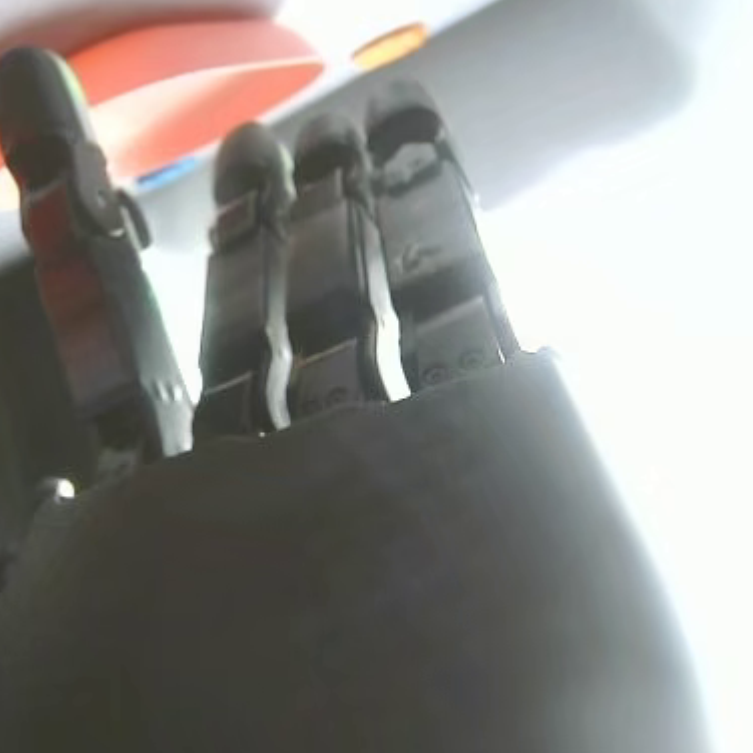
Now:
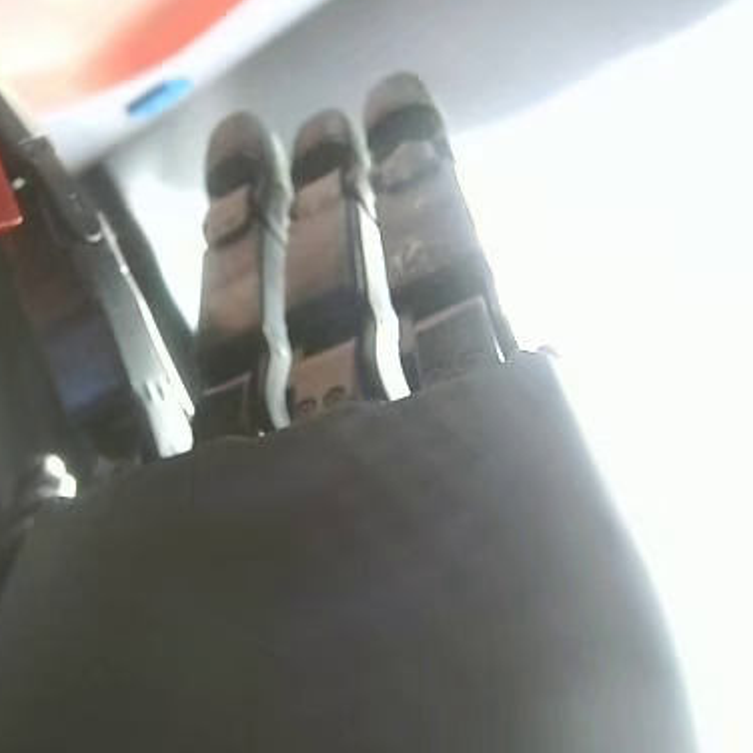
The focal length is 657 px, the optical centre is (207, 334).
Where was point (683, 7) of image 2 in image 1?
[629, 120]
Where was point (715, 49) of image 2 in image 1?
[656, 155]
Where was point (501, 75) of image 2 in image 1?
[473, 168]
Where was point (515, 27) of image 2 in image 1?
[486, 129]
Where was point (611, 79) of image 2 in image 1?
[568, 176]
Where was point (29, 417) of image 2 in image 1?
[12, 466]
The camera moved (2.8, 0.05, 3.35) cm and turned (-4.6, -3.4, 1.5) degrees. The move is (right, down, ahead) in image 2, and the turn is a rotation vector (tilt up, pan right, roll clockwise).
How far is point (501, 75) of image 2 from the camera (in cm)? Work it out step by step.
Same point in image 1: (473, 168)
Lens distortion: small
With the camera's turn undone = (473, 168) rotated by (4.6, 3.4, -1.5) degrees = (521, 97)
Shift in y = 97 - 75 = 22 px
Pixels from centre = 97 - 334 = -237 px
Depth = (focal length * move down - pixels from centre * move ahead) / shift = (657 * 0.05 - (-237) * 3.35) / 22 = (32.85 - (-793.95)) / 22 = 826.8 / 22 = 37.6 cm
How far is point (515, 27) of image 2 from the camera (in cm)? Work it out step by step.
Same point in image 1: (486, 129)
Lens distortion: small
With the camera's turn undone = (486, 129) rotated by (4.6, 3.4, -1.5) degrees = (536, 54)
Shift in y = 54 - 27 = 27 px
Pixels from centre = 54 - 334 = -280 px
Depth = (focal length * move down - pixels from centre * move ahead) / shift = (657 * 0.05 - (-280) * 3.35) / 27 = (32.85 - (-938)) / 27 = 970.85 / 27 = 36.0 cm
